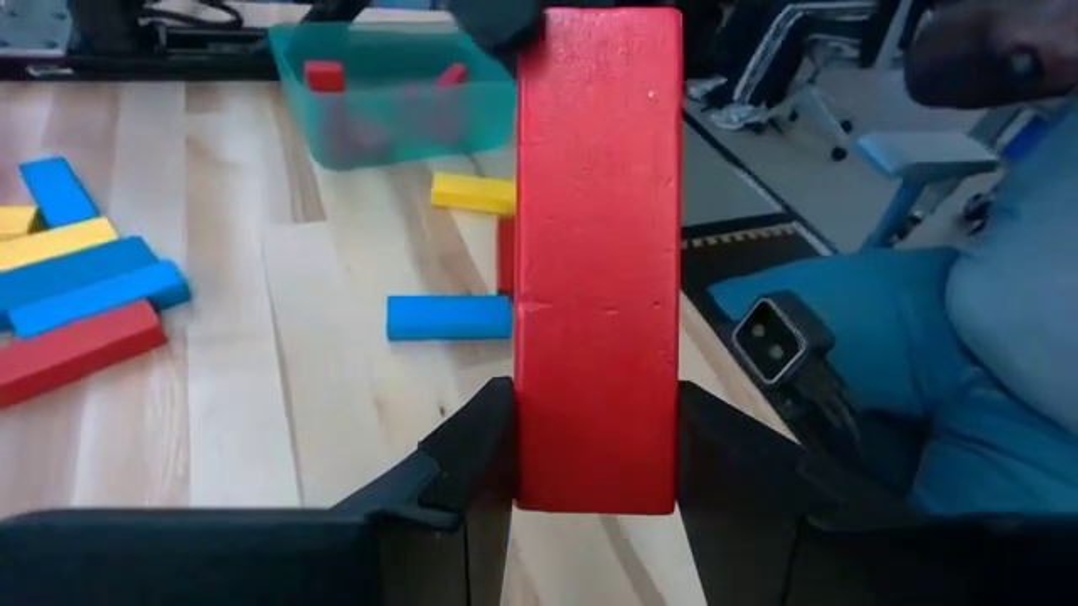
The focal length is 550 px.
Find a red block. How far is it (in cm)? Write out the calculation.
Pixel: (600, 69)
Edge pixels: (517, 258), (677, 261)
Apparent span = √((677 - 517)² + (261 - 258)²) = 160 px
Real span ≈ 2.8 cm
Distance = focal length · real span / apparent span = 550 · 2.8 / 160 = 9.6 cm
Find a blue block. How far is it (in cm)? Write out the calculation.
Pixel: (425, 318)
Edge pixels: (448, 297), (448, 339)
Apparent span = 339 - 297 = 42 px
Real span ≈ 2.6 cm
Distance = focal length · real span / apparent span = 550 · 2.6 / 42 = 34.0 cm
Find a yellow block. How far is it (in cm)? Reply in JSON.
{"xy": [462, 192], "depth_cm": 41.6}
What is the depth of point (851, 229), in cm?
206.5
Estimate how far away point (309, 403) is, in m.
0.29
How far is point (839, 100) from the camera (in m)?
2.75
